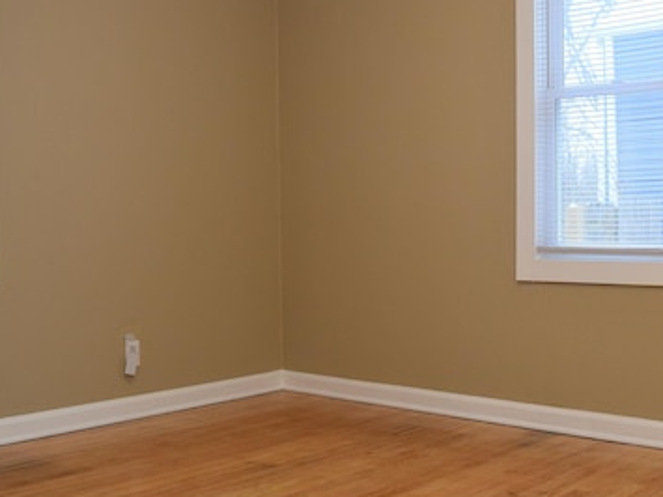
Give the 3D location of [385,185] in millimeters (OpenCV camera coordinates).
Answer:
(285, -327, 5065)

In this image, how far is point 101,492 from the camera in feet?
11.8

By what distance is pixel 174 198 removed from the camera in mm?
5041

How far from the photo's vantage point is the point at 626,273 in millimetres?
4105

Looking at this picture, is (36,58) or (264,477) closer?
(264,477)

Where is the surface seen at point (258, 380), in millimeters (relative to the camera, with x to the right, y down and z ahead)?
(-402, 733, 5435)

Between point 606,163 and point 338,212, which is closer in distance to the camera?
point 606,163

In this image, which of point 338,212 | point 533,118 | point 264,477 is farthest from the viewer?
point 338,212

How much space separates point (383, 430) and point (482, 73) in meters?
1.76

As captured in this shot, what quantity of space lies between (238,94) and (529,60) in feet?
5.52

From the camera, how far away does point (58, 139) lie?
180 inches

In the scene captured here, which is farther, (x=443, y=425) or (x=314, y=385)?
(x=314, y=385)

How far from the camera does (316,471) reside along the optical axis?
150 inches

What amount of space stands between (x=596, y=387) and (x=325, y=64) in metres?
2.29

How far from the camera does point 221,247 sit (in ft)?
17.2

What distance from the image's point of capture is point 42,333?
178 inches

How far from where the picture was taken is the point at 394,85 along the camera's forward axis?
5005 mm

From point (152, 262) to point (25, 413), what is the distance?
95 centimetres

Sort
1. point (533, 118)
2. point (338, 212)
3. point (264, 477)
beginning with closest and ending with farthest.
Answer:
point (264, 477) < point (533, 118) < point (338, 212)

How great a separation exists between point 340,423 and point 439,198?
1210mm

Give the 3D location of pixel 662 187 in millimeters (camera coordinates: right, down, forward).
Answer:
(1406, -259, 4029)

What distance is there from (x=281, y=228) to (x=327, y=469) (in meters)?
2.01

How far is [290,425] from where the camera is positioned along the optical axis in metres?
4.66
